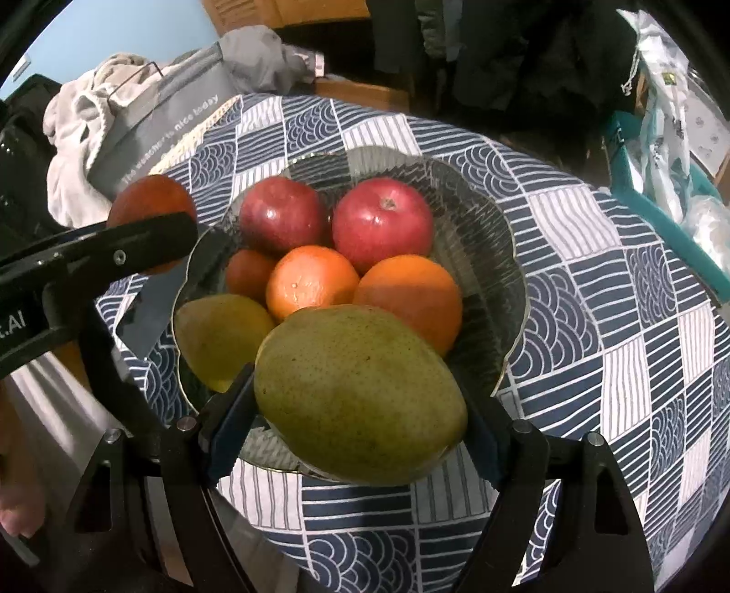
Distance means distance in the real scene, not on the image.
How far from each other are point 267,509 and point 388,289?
164mm

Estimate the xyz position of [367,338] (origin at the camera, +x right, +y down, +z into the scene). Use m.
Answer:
(0.004, 0.013, 0.085)

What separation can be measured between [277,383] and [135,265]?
0.208 ft

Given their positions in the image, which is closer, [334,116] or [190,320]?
[190,320]

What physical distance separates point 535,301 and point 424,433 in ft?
0.471

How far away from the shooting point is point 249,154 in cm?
31.6

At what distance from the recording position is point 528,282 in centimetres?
17.2

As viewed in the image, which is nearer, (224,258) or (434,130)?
(224,258)

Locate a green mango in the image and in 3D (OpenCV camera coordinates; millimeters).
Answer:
(360, 392), at (2, 27, 75)

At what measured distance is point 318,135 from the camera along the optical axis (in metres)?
0.292

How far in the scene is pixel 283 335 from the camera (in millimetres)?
95

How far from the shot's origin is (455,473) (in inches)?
5.21

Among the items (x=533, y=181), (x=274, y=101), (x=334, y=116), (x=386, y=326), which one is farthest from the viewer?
(x=274, y=101)

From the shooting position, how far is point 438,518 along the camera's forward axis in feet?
0.387

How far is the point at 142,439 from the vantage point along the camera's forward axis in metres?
0.061

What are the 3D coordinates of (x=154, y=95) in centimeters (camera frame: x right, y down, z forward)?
(-32.7, -32.9, 28.6)

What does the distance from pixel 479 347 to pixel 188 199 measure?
182 mm

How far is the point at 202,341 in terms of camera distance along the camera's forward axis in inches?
5.76
